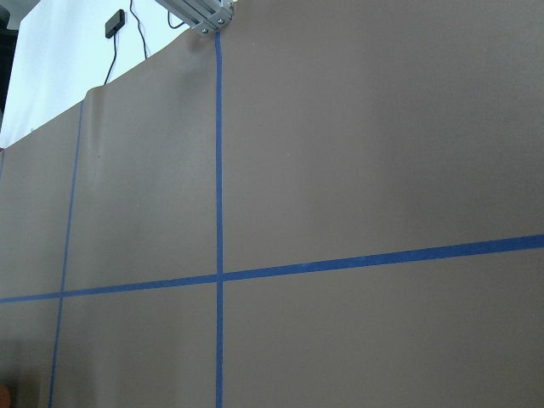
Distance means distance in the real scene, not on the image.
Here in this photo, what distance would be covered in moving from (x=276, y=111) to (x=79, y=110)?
1.752 ft

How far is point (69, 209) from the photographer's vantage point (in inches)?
30.16

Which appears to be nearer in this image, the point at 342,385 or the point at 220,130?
the point at 342,385

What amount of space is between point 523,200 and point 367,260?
0.466ft

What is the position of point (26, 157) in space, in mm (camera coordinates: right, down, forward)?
(-592, -108, 944)

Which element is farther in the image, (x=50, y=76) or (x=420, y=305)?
(x=50, y=76)

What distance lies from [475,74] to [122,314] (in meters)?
0.56

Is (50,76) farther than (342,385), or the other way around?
(50,76)

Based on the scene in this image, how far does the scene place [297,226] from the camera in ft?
1.45

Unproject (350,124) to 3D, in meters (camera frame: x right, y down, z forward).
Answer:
(0.085, -0.085, 0.426)

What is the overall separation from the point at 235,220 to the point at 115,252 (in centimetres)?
26.3

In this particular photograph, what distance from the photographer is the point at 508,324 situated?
30.6cm

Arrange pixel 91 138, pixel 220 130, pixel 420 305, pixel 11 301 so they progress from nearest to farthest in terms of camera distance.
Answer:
pixel 420 305 < pixel 220 130 < pixel 91 138 < pixel 11 301

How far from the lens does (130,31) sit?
38.56 inches

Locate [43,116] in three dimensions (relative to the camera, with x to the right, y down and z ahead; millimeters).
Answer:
(-707, -265, 1210)

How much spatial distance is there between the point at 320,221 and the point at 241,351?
0.583 ft

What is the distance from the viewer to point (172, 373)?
0.51 metres

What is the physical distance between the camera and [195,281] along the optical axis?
521mm

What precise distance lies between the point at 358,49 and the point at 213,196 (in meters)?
0.26

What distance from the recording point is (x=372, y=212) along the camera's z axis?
391 mm

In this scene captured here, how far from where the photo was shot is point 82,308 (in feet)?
2.20

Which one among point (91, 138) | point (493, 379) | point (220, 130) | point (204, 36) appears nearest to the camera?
point (493, 379)

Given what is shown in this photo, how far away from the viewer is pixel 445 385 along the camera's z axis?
32.4cm
